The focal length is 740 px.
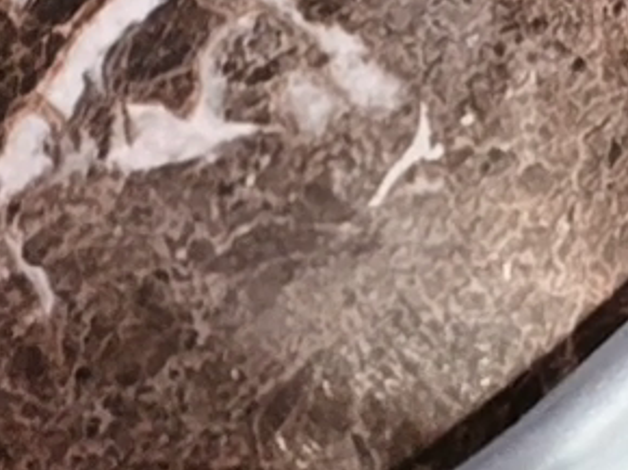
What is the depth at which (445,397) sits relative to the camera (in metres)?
0.114

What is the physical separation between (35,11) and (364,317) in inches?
2.48

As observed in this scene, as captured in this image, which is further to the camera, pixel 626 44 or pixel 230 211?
pixel 626 44

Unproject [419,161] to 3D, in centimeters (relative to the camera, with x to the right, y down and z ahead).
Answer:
(1.6, -1.1, 11.1)

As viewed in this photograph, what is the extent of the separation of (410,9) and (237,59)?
0.029 m

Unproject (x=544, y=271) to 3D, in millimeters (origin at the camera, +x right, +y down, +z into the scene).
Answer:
(38, 7, 120)

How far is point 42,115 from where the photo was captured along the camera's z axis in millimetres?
93

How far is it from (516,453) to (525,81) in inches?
2.38

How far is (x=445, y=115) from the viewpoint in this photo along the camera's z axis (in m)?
0.113

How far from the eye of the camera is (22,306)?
9.2cm

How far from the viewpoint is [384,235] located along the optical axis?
110mm

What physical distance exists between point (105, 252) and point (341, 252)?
1.32 inches

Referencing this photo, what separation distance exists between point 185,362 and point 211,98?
0.118ft

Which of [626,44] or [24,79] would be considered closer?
[24,79]

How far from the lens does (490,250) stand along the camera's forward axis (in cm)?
11.6

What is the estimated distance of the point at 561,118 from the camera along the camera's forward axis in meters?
0.121

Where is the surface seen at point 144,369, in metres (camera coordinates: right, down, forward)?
(-0.023, 0.018, 0.098)

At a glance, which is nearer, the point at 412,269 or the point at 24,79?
the point at 24,79

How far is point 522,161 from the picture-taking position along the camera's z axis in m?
0.118

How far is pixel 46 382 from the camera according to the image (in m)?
0.094

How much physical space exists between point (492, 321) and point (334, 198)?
0.033 m
